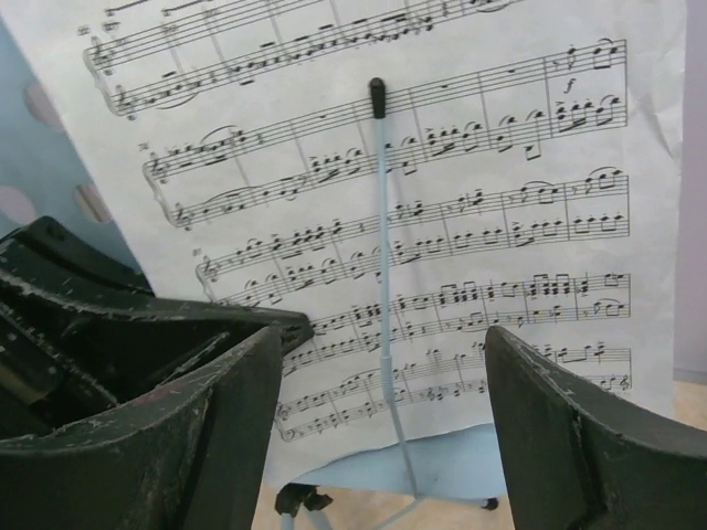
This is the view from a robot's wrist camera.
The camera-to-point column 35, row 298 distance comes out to 17.7 centimetres.
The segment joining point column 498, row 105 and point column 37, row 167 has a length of 19.2 centimetres.
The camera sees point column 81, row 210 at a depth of 22.3 centimetres.
